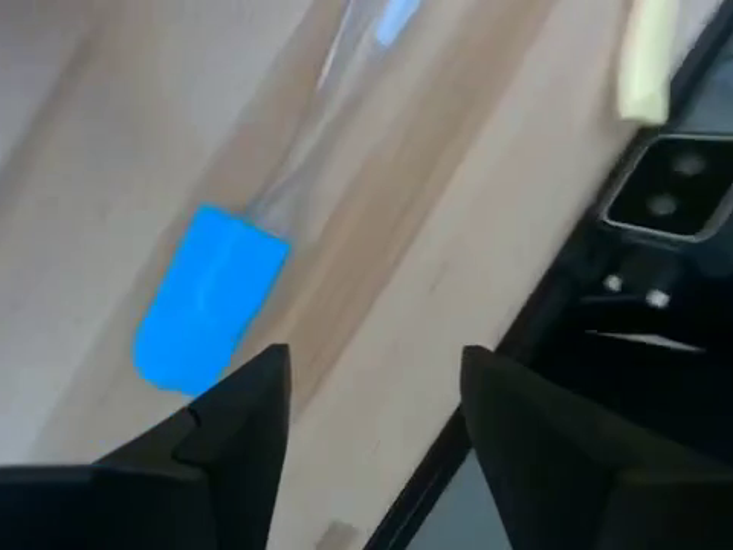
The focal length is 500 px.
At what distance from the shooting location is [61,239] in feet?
0.459

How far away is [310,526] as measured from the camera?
200mm

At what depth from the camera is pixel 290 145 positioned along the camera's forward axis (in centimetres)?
16.2

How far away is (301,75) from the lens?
15.8 cm

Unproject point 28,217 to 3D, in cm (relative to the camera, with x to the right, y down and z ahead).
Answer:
(-9.7, -1.7, 13.5)

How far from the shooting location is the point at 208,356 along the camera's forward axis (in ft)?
0.539

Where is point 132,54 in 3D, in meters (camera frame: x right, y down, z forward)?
(-0.067, -0.063, 0.137)

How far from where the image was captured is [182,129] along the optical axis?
5.78 inches

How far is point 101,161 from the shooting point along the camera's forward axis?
0.458ft

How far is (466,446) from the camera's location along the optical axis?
0.223 m

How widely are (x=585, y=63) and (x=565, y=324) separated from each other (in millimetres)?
109

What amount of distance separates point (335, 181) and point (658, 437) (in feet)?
0.413

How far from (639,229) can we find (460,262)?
0.221ft

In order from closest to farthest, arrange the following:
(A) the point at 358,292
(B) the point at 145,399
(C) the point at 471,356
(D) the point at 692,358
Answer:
(C) the point at 471,356 → (B) the point at 145,399 → (A) the point at 358,292 → (D) the point at 692,358

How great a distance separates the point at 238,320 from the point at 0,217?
0.076 m

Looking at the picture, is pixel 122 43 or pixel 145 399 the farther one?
pixel 145 399

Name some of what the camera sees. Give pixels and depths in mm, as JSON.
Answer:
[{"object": "blue-headed spatula", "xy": [206, 298], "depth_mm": 160}]

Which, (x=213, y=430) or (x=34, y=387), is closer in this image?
(x=213, y=430)
